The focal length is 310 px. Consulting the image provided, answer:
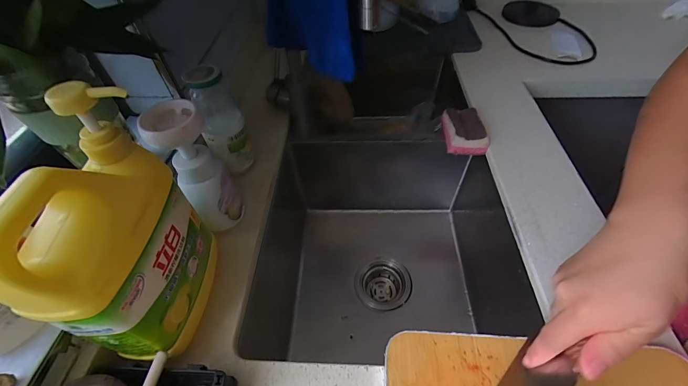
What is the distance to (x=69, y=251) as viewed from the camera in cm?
20.7

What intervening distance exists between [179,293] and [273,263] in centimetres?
77.8

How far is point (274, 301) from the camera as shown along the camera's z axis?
41.12 inches

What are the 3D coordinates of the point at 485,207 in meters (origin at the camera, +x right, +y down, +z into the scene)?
(0.311, 0.032, 0.687)

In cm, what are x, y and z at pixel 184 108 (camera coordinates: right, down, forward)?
(-18.0, -9.5, 35.2)

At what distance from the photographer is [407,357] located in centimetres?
31.6

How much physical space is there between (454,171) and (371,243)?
23.9 cm

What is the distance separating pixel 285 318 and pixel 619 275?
974 millimetres

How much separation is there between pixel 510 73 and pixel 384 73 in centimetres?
31.6

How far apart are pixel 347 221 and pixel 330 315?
209mm

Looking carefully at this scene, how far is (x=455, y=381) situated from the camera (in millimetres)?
304

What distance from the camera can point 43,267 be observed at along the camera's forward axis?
19.6 centimetres

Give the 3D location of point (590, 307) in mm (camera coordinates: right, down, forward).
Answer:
(176, 82, 224)

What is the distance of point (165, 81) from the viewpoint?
43.4 cm

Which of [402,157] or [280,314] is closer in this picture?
[402,157]

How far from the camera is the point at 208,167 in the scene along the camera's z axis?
15.07 inches

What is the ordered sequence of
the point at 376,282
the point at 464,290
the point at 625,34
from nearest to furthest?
the point at 464,290
the point at 376,282
the point at 625,34

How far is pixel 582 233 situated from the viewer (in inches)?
16.34

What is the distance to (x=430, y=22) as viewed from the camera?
0.822 meters

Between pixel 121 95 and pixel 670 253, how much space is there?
0.409 meters

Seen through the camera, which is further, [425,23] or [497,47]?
[425,23]

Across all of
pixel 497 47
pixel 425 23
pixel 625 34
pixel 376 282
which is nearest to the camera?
pixel 376 282

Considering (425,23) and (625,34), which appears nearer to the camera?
(425,23)
